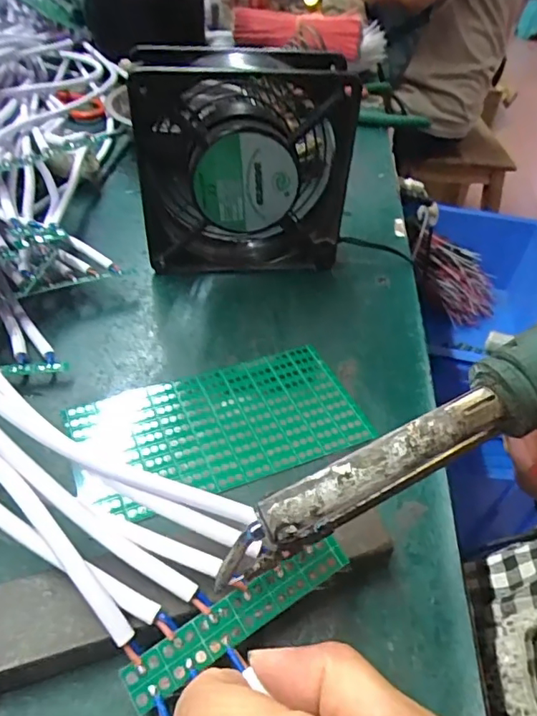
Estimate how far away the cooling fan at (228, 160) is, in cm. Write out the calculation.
Edges: (129, 112), (359, 112)
Actual span ≈ 13.7 cm
Span in pixels = 359 - 129 = 230 px
Focal length ≈ 530 px
Distance from the camera = focal length × actual span / span in pixels = 530 × 13.7 / 230 = 31.6 cm
